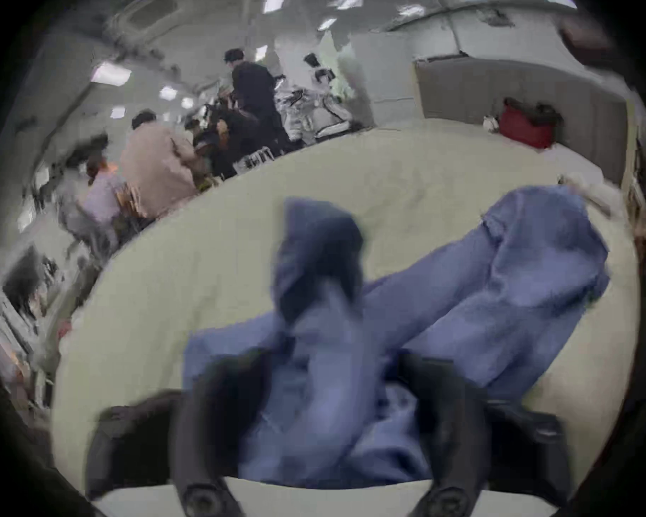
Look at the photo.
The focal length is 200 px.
the point at 289,94 z distance from camera: 2.209 m
depth to the point at 331,109: 2.420 m
depth margin the point at 188,189 over the point at 414,165: 0.720 m
